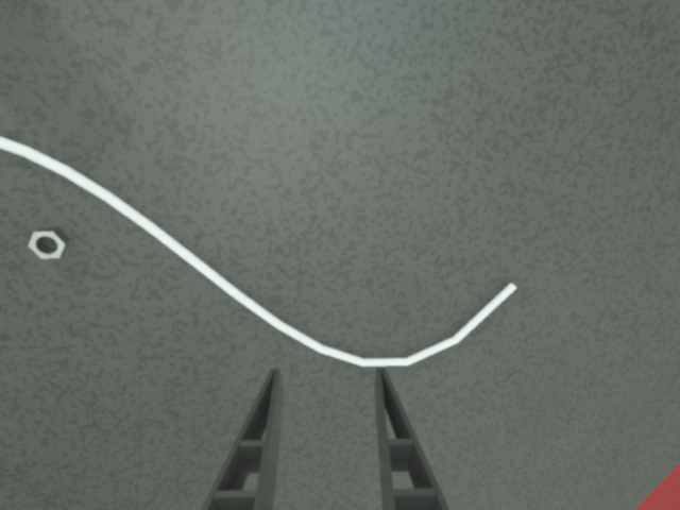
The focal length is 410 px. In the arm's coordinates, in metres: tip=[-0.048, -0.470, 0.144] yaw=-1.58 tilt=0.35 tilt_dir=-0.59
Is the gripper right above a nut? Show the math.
Nut: at (47, 251)
Spot straight below the gripper: (298, 266)
Error right in the image ≈ -0.115 m
Error up in the image ≈ 0.022 m
Image right, in the arm's axes = (cos(yaw), sin(yaw)) = (cos(-1.58), sin(-1.58)) = (-0.009, -1.000)
Image up, in the arm's axes = (-sin(yaw), cos(yaw)) = (1.000, -0.009)
Move = error right · image right + error up · image up = -0.115 · (-0.009, -1.000) + 0.022 · (1.000, -0.009) = (0.023, 0.115) m
New position = tip + move = (-0.048, -0.470) + (0.023, 0.115) = (-0.025, -0.355) m
Distance to move = √(0.023² + 0.115²) = 0.117 m
Lined up (within 0.02 m)? 0.117 ≥ 0.02, so no
